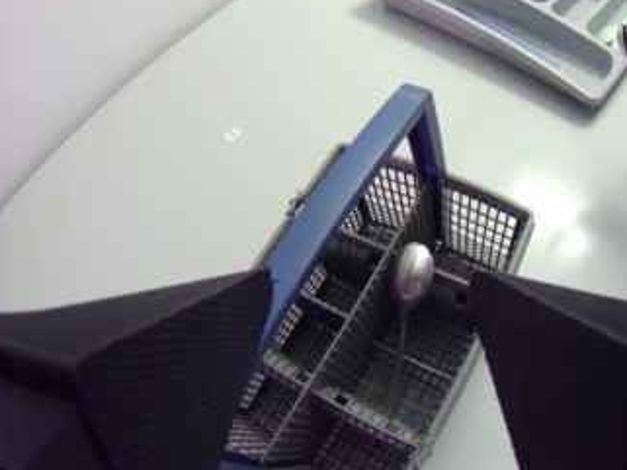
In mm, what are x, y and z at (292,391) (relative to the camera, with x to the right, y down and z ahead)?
(-20, 131, 355)

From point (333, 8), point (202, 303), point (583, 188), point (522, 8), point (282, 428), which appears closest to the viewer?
point (202, 303)

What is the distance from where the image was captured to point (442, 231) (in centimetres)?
33.7

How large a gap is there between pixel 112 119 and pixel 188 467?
25.31 inches

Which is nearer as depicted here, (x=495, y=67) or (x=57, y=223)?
(x=495, y=67)

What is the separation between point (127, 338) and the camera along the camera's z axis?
0.06m

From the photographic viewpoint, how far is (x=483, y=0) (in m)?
0.49

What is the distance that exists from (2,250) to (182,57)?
41.5 cm

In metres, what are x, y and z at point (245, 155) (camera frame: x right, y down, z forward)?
(-0.080, -0.090, 0.500)

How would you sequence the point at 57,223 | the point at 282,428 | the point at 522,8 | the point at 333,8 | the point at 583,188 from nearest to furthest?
1. the point at 282,428
2. the point at 583,188
3. the point at 522,8
4. the point at 57,223
5. the point at 333,8

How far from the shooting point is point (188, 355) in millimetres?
71

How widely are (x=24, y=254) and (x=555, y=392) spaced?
65.5 centimetres

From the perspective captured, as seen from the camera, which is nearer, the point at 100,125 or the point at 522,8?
the point at 522,8

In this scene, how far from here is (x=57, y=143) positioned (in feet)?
2.08

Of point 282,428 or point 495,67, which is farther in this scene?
point 495,67

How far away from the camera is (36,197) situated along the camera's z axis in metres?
0.58

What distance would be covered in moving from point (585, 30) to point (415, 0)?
0.702 ft

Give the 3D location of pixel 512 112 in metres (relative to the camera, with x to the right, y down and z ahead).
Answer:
(0.213, -0.129, 0.426)

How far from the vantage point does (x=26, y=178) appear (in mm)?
624

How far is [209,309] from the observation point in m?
0.08

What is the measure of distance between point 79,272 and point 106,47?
1.150 feet

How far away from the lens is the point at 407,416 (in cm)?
32.3

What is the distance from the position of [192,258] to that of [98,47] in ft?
1.29
